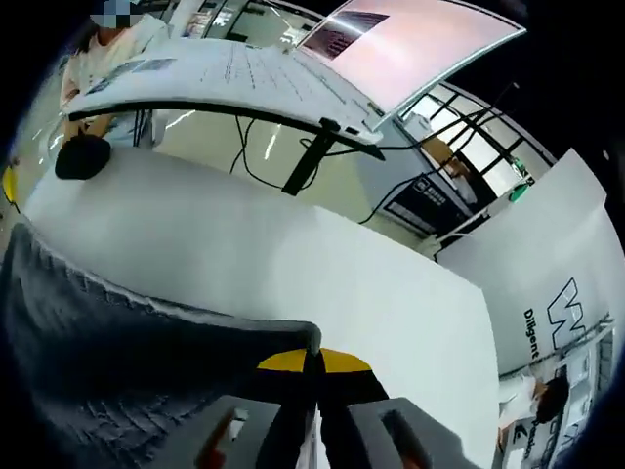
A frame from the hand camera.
> What's the z-distance of the surface at (450, 172) from the camera in m?
1.98 meters
> Give me the range from the camera to the surface at (379, 190). Answer in m.
1.97 meters
> Please tell me the depth of the surface at (389, 371) as seen from the camera. Answer in m.
0.21 meters
> Measure how much further back the surface at (437, 326) is relative to the surface at (286, 104). Answer in m.
0.19 meters
> Can you tell me which is farther away, the surface at (466, 129) or the surface at (365, 192)?
the surface at (466, 129)
> What's the straight distance from the surface at (450, 172) over to the surface at (466, 129) in m?
2.09 meters
